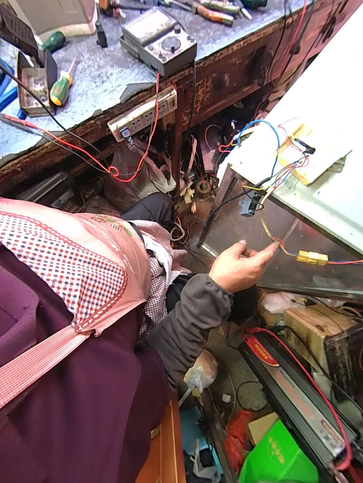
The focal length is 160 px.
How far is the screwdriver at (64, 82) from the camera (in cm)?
39.9
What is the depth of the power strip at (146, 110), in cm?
45.3
